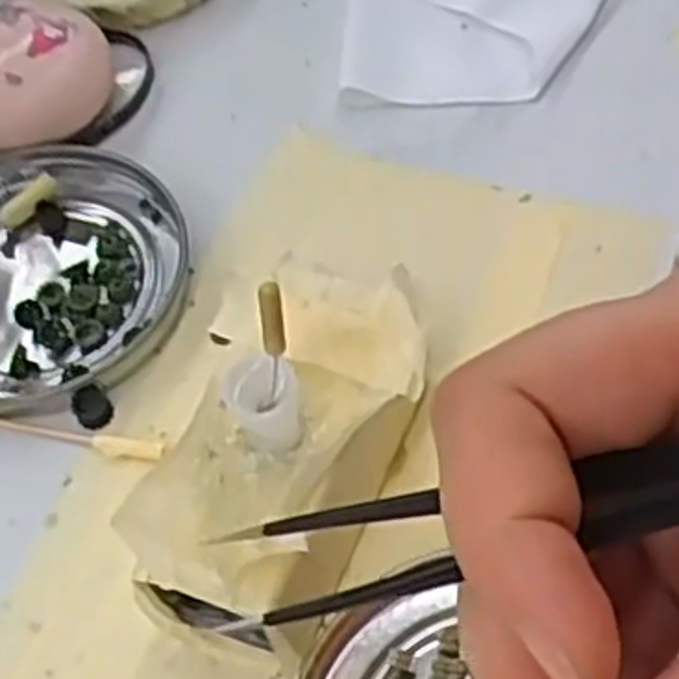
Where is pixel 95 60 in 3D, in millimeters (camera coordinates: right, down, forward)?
(-65, -75, 337)

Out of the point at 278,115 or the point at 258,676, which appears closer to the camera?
the point at 258,676

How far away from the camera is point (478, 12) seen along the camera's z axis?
0.341m

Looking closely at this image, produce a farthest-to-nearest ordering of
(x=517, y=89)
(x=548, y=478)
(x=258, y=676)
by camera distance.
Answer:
(x=517, y=89) → (x=258, y=676) → (x=548, y=478)

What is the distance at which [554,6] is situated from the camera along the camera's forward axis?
13.06 inches

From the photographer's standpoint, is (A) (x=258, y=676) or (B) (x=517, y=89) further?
(B) (x=517, y=89)

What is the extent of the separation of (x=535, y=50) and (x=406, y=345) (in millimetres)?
126

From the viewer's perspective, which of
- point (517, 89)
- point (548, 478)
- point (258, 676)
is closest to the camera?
point (548, 478)

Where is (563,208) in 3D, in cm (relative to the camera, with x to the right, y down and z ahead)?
(5.8, -3.4, 29.8)

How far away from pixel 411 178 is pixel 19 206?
0.341 feet

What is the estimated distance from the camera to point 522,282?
0.955 feet

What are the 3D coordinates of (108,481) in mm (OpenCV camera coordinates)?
(-54, 34, 275)

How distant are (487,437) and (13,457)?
170 millimetres

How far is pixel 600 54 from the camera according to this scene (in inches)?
12.74

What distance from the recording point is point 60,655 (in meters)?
0.253

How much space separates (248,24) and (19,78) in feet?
0.243

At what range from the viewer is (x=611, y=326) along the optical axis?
0.505 ft

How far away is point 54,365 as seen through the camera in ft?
0.982

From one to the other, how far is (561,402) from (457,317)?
0.142 m

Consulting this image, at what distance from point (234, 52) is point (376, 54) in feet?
0.147

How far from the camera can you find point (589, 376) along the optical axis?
0.149m

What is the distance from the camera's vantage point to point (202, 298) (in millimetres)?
302

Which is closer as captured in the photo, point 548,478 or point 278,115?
point 548,478
